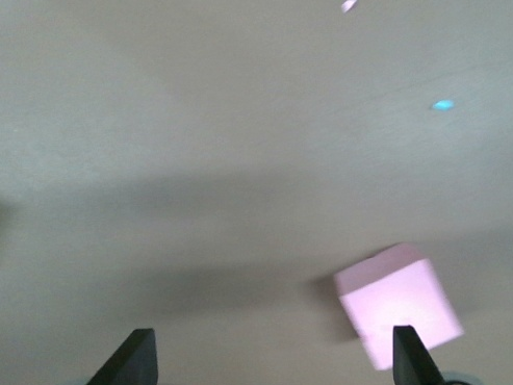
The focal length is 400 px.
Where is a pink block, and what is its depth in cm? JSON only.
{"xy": [390, 289], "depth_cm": 27.2}
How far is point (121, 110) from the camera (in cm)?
32.5
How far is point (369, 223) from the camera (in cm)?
32.8
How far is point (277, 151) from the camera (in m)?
0.326
